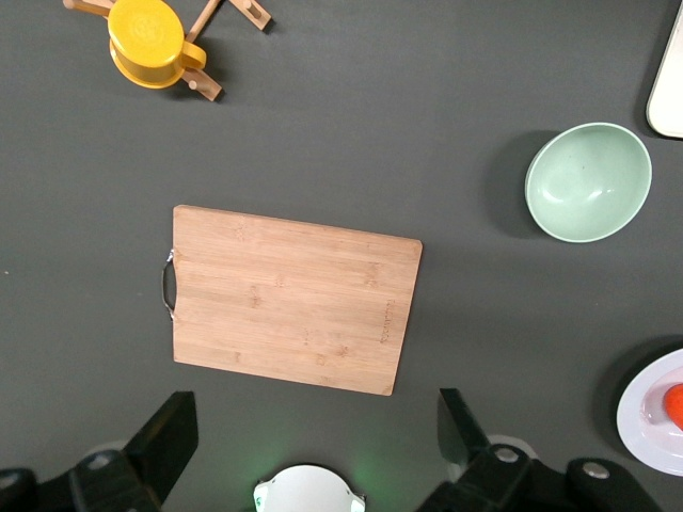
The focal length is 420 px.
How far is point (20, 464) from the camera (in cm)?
71.2
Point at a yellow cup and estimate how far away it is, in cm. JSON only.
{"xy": [153, 53], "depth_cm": 40.1}
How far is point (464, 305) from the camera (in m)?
0.571
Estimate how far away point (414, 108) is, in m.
0.497
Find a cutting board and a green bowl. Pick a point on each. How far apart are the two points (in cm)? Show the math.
Cutting board: at (283, 299), depth ≈ 57.2 cm
Green bowl: at (589, 178), depth ≈ 50.0 cm
Gap across the image ≈ 41.2 cm
Depth gap = 57.2 - 50.0 = 7.2 cm
Total distance = sqrt(gap across the image^2 + depth gap^2) = sqrt(41.2^2 + 7.2^2) = 41.8 cm
